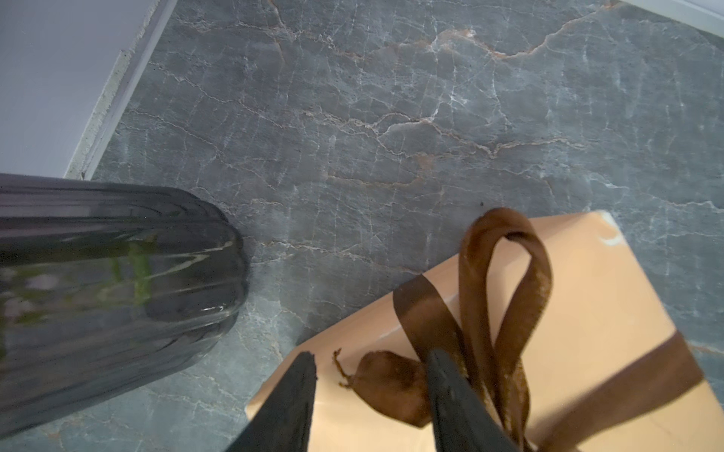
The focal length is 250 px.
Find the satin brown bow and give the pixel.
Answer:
[473, 297]

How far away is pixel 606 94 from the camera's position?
6.83 inches

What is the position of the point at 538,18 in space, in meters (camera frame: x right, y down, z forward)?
(0.123, -0.136, 0.180)

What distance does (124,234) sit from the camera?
0.338ft

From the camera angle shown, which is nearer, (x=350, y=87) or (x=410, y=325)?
(x=410, y=325)

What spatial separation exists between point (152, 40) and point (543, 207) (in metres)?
0.307

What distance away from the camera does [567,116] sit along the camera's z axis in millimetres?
174

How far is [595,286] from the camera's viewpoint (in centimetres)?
10.1

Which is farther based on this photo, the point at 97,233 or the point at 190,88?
the point at 190,88

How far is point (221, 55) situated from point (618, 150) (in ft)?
0.942

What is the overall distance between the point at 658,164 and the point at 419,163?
15.8cm

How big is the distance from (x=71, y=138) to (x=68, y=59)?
5.9 centimetres

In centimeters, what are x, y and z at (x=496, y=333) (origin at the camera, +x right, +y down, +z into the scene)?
(4.8, 3.8, 9.4)

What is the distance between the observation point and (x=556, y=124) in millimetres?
174

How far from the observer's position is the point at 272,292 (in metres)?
0.173

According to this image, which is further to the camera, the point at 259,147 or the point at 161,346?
the point at 259,147

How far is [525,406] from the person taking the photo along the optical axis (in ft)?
0.306

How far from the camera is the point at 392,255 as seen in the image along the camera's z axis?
172 millimetres
